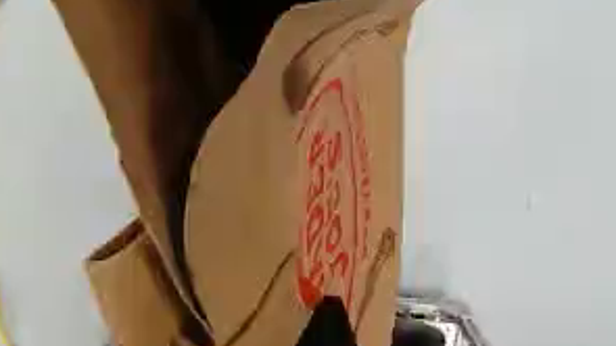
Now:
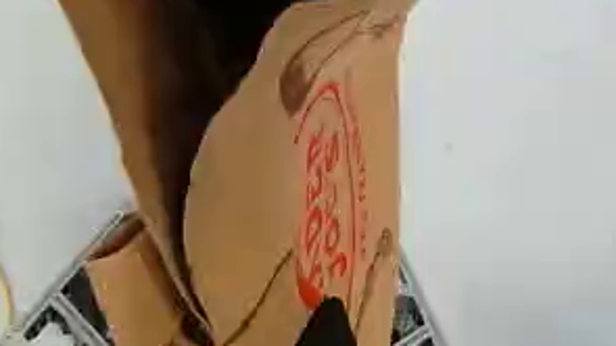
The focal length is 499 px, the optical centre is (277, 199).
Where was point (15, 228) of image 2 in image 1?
[30, 303]
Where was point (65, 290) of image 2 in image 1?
out of view
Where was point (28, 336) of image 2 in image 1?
out of view
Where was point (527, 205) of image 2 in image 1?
out of view
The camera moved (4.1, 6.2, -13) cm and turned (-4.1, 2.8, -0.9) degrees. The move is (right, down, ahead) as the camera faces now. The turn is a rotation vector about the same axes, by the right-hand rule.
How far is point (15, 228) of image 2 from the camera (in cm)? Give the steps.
Same point in image 1: (30, 303)
Lens distortion: small
Without the rotation = (30, 303) rotated by (4.1, -2.8, 0.9) degrees = (1, 264)
Disparity in y = 264 − 228 = 36 px
Pixels from centre = 264 − 199 = 65 px
Depth = (focal length × move down − pixels from centre × move ahead) / disparity = (499 × 6.2 − 65 × (-13)) / 36 = (3093.8 − (-845)) / 36 = 3938.8 / 36 = 109.4 cm
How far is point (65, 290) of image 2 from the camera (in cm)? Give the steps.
Same point in image 1: out of view, so can't triangulate
Depth ≈ 66.5 cm
